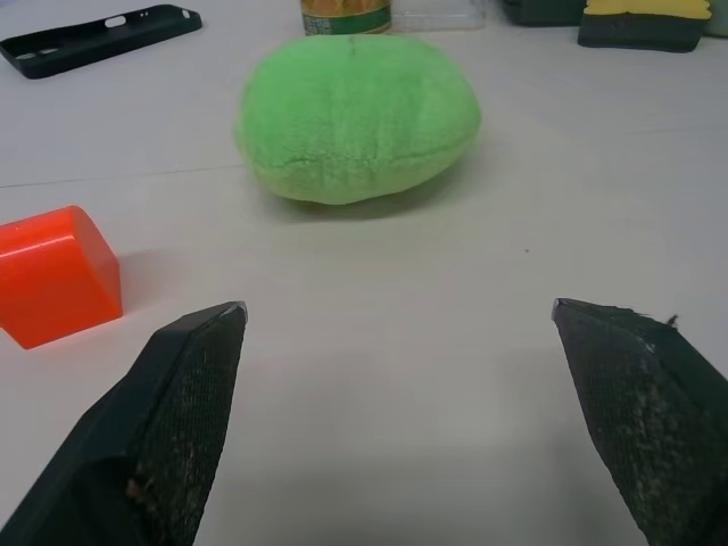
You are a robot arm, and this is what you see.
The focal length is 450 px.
How wide does the green plush measure? Reply in plain English.
Width-wise, the green plush comes in at 6.3 cm.
Estimate the physical length of the green plush from the picture. Reply in plain English.
At its longest, the green plush measures roughly 9.3 cm.
How far into the scene is the orange block, counting from the camera? Reply in plain English.
The camera depth at the orange block is 13.4 cm.
